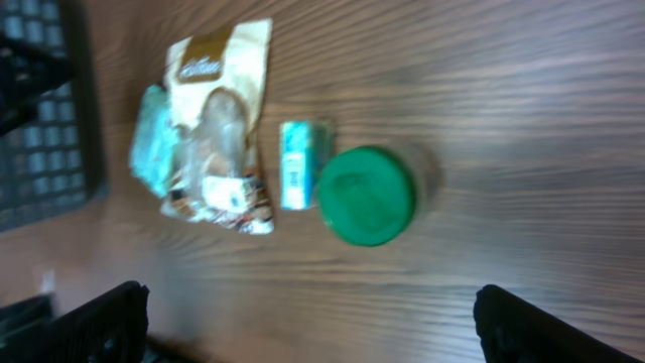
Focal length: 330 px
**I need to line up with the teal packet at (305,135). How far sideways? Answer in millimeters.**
12 mm to the left

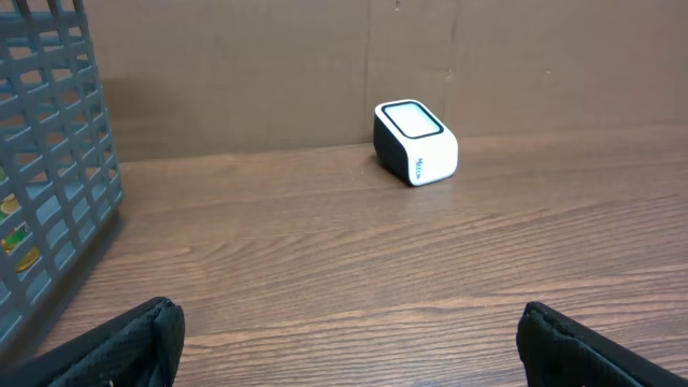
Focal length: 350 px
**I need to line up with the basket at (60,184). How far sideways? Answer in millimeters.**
236 mm to the left

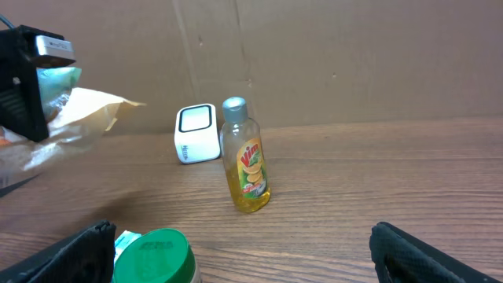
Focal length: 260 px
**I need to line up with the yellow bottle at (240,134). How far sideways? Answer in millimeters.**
13 mm to the left

